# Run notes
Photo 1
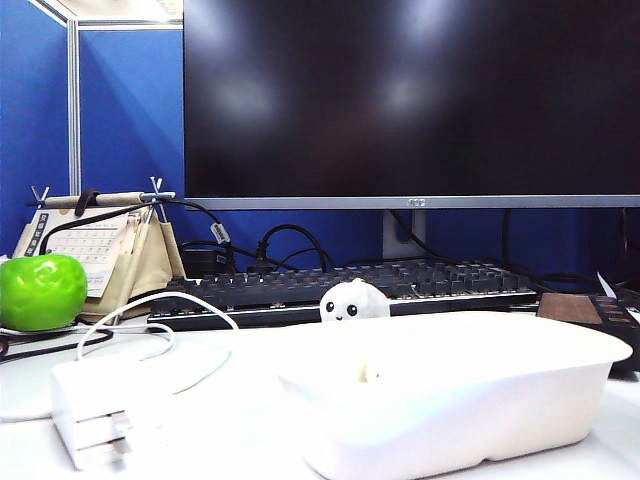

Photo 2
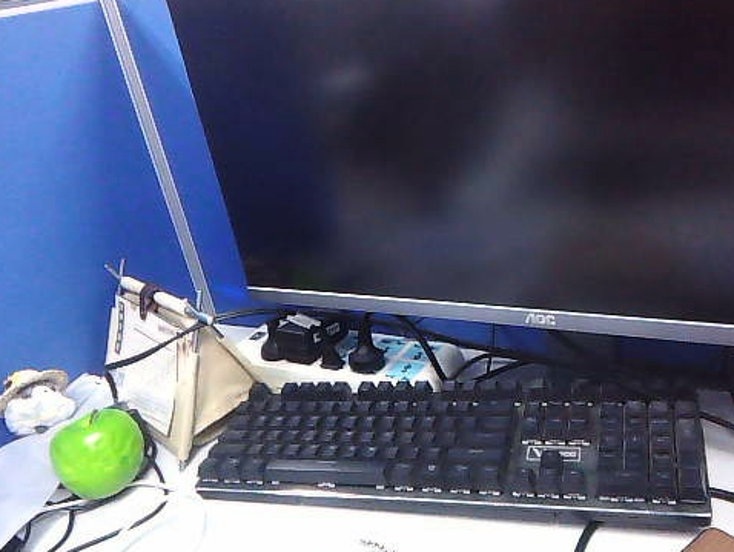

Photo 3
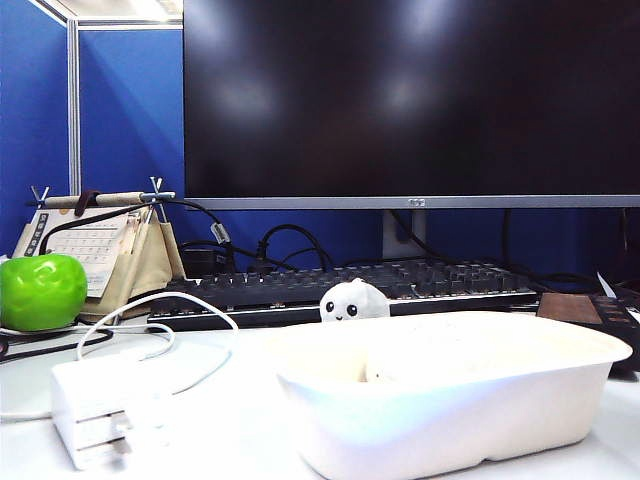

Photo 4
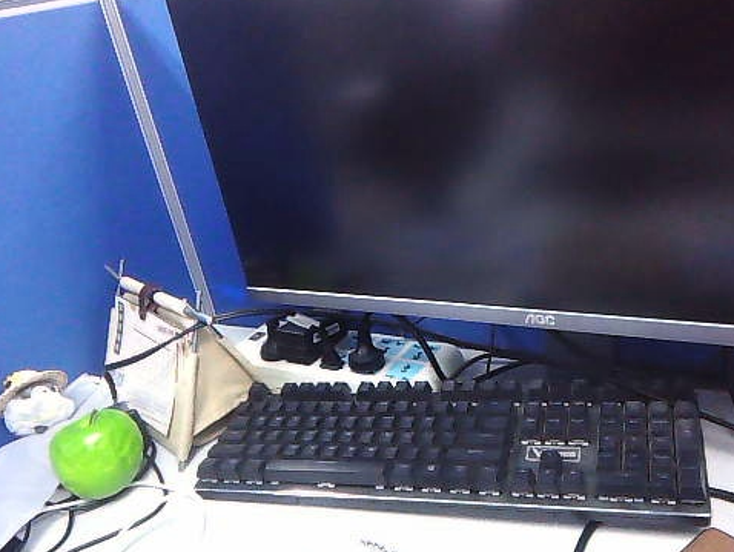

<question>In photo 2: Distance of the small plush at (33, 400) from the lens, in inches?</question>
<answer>Estimated at 28.1 in.</answer>
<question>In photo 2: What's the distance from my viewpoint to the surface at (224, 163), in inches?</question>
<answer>About 25.4 in.</answer>
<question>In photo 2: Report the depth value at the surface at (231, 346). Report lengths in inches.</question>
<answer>27.7 in from the camera.</answer>
